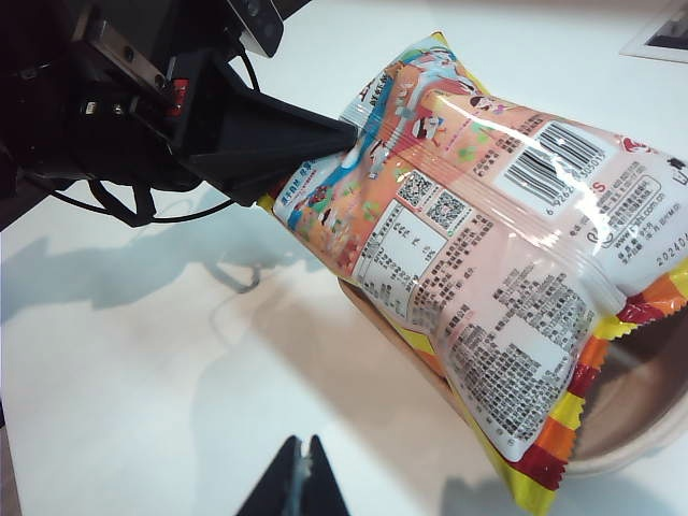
Operator: What's the spatial distance between the spot at 557,342 and the spot at 165,366? I need it in inches.
Robot: 11.4 in
Operator: Camera distance of the bag at 484,247? I need it in inches.
Robot: 7.2 in
Operator: Distance of the spot at 9,321 from the lens? I need it in inches.
Robot: 19.2 in
Operator: For this image, determine the depth of the spot at 269,90. I need it in inches.
Robot: 24.0 in
Operator: I want the depth gap: how far behind the spot at 651,184 is the spot at 582,32? I need it in inches.
Robot: 10.5 in
Operator: Determine the distance from the spot at 9,321 to the bag at 484,247. I need it in inches.
Robot: 19.6 in
